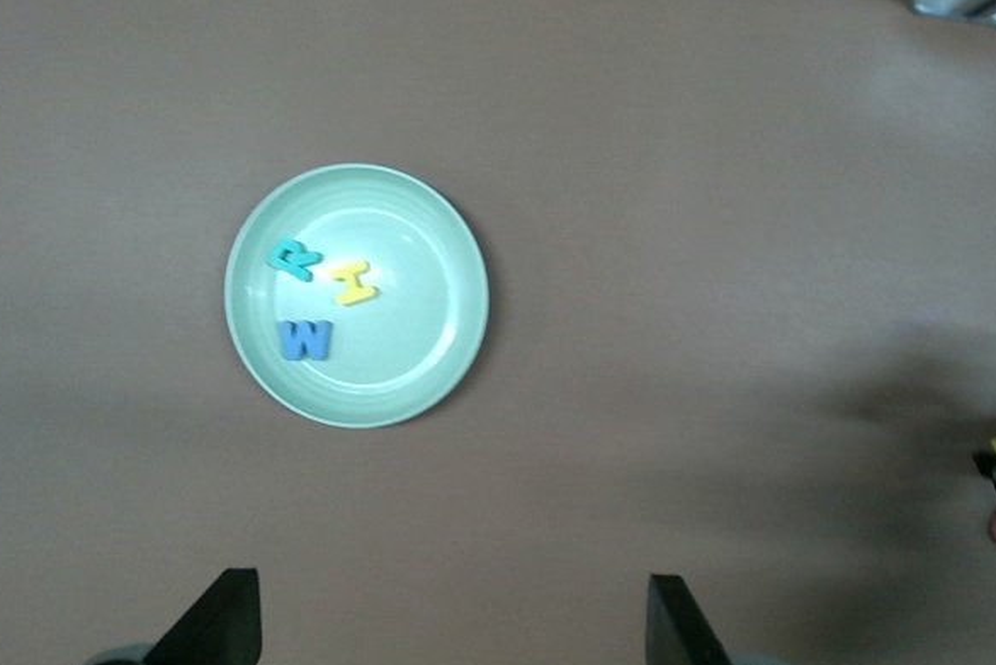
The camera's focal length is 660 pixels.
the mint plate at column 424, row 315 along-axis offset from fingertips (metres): 0.361
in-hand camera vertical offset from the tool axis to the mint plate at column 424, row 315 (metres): up 0.064
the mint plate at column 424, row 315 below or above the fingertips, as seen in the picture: above
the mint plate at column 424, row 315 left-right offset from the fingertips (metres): left 0.047
